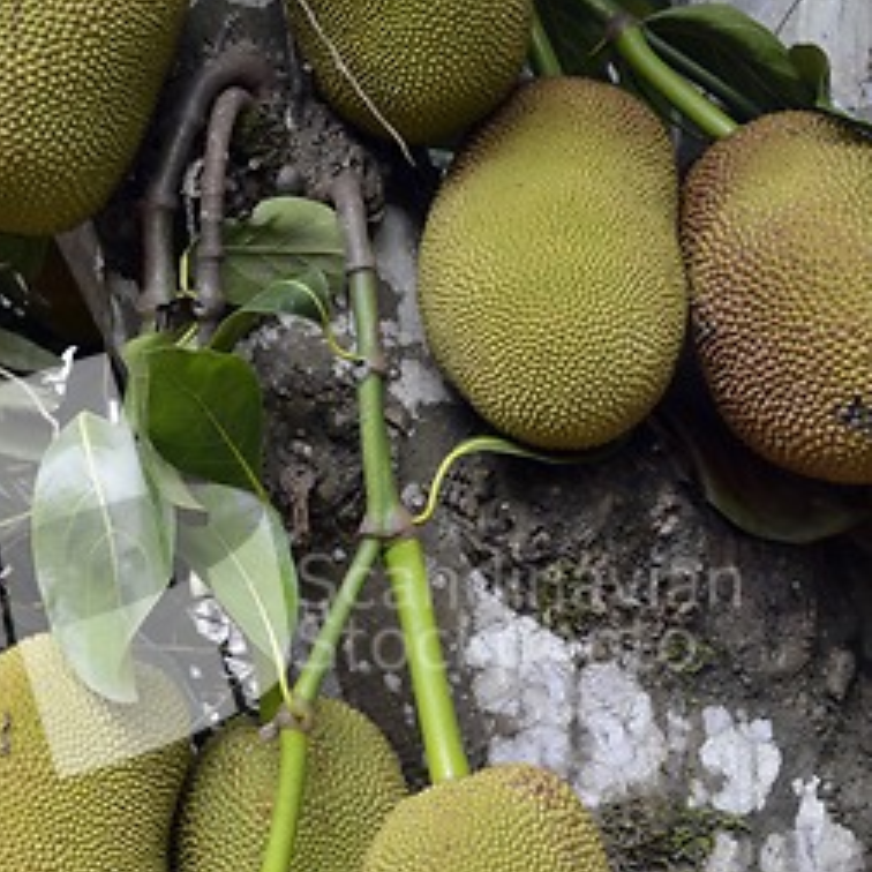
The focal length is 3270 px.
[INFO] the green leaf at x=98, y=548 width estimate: 0.08 m
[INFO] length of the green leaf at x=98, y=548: 0.17 m
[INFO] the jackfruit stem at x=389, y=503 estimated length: 0.37 m
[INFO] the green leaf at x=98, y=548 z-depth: 1.95 m
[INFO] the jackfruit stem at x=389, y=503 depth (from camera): 2.01 m
